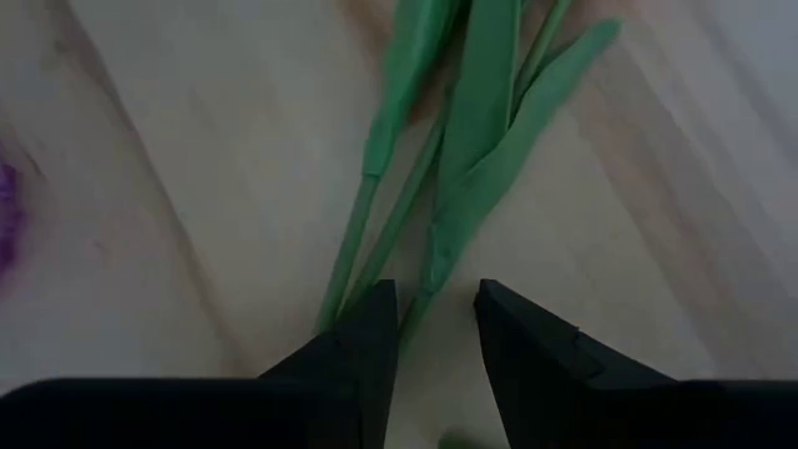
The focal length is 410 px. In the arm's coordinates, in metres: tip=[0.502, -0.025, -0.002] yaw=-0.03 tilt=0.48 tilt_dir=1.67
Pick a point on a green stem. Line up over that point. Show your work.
Green stem: pixel (358, 216)
Where the gripper would land: (441, 294)
Error right in the picture ≈ -0.022 m
Error up in the picture ≈ 0.020 m
Picture right, in the arm's axes = (cos(yaw), sin(yaw)) = (cos(-0.03), sin(-0.03)) = (1.000, -0.030)
Picture up, in the arm's axes = (-sin(yaw), cos(yaw)) = (0.030, 1.000)
Move = error right × picture right + error up × picture up = -0.022 × (1.000, -0.030) + 0.020 × (0.030, 1.000) = (-0.021, 0.021) m
Goal = tip + move = (0.502, -0.025) + (-0.021, 0.021) = (0.481, -0.004) m
Distance to move = √((-0.021)² + 0.021²) = 0.030 m
Lined up before moving (within 0.02 m)? 0.030 ≥ 0.02, so no
